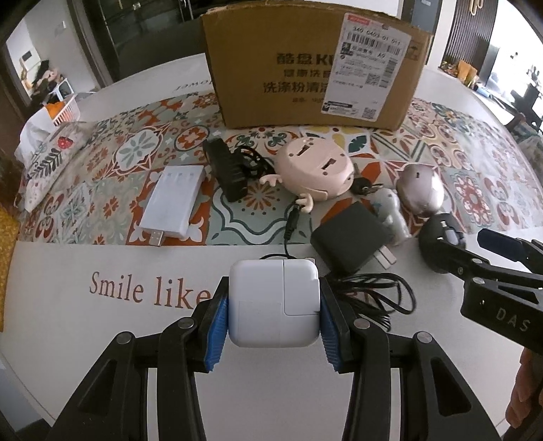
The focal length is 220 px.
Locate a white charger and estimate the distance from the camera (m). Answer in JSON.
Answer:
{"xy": [273, 304], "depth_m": 0.094}

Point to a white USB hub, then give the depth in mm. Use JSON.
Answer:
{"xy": [173, 203], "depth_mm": 188}

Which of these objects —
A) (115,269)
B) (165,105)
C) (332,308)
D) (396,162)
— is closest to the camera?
(332,308)

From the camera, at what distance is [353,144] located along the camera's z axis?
0.24 metres

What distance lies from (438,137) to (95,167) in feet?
1.77

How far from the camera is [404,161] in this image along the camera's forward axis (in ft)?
0.73

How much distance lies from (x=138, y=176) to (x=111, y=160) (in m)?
0.09

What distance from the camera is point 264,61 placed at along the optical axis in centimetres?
17.2

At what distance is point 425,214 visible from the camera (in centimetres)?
16.8

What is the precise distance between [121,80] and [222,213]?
0.72 meters

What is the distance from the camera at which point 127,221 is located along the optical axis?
0.20 metres

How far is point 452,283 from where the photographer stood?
14.9 centimetres

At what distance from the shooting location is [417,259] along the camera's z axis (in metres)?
0.16

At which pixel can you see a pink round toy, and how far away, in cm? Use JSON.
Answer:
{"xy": [314, 168], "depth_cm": 17.1}

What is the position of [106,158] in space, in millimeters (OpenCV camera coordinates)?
(-261, -100, 261)

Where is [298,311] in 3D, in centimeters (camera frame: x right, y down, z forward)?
(1.2, 4.1, 9.3)

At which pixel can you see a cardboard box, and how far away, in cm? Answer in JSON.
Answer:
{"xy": [311, 61], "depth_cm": 17.2}

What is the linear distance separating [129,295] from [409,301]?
25.0 centimetres

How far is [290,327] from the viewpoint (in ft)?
0.30

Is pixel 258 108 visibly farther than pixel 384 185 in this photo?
Yes

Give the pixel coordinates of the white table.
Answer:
[81,341]

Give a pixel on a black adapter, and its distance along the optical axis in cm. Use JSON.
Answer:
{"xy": [348, 241], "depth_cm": 14.8}

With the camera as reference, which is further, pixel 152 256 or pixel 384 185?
pixel 384 185
